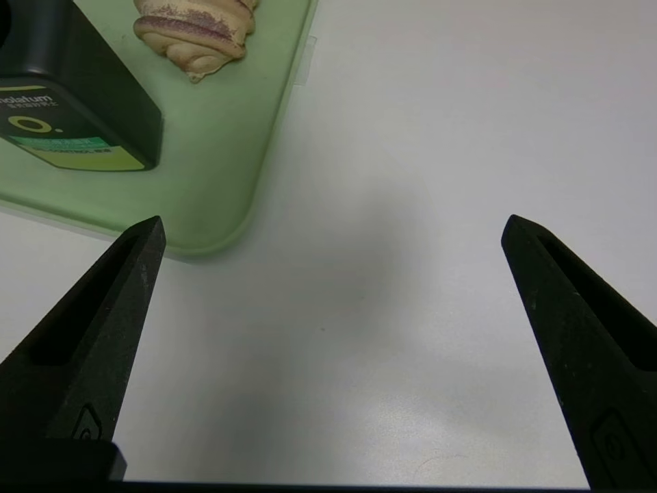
**Question:** Which one is deeper in the image, the spot at 82,63 or the tray at 209,199? Use a full sentence.
**Answer:** As for the tray at 209,199 and the spot at 82,63, the farther away is the tray at 209,199.

**Question:** is the spot at 271,65 further away than 0.5 meters from cam
True or false?
**Answer:** false

**Question:** i need the depth for the spot at 202,375
Round it. Use a full sentence.
**Answer:** The z-distance from the camera to the spot at 202,375 is 0.22 meters.

**Question:** Let me know the depth of the spot at 445,251. Round it. Use a full sentence.
**Answer:** Measured from the camera, the spot at 445,251 is 0.23 meters away.

**Question:** i need the depth for the spot at 178,309
Round it. Use a full sentence.
**Answer:** Measured from the camera, the spot at 178,309 is 0.23 meters away.

